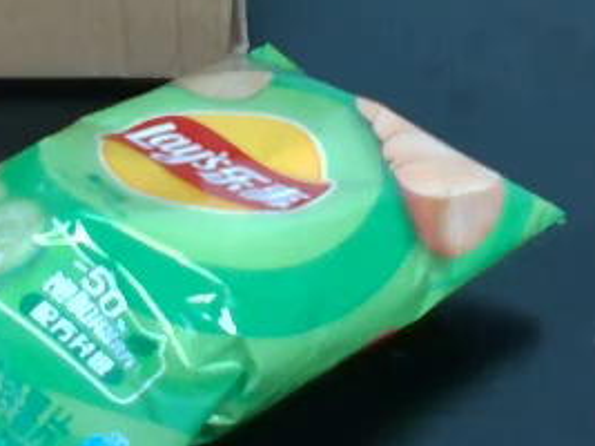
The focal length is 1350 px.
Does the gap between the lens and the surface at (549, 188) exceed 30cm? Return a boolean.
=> true
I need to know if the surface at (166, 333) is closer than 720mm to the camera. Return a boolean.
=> true
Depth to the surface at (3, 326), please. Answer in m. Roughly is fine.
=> ~0.33m
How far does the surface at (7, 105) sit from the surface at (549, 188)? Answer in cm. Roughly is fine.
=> ~20cm
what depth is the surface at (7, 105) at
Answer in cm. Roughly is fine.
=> ~50cm
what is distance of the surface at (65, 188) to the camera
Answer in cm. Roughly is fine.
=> ~36cm
